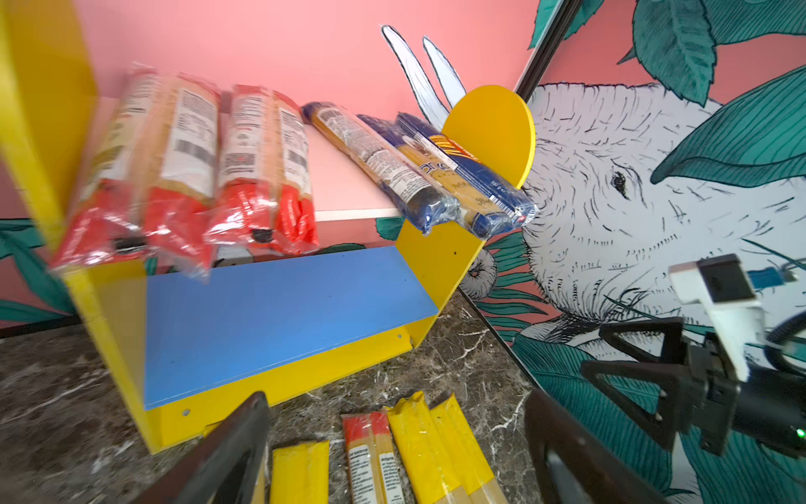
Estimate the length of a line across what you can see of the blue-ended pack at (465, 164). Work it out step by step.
True span ≈ 26.5 cm
Endpoints: (405, 113), (531, 219)
Span in the image = √((531 - 405)² + (219 - 113)²) = 165 px
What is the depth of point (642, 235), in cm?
58.5
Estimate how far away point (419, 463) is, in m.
0.50
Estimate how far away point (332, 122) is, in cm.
38.3
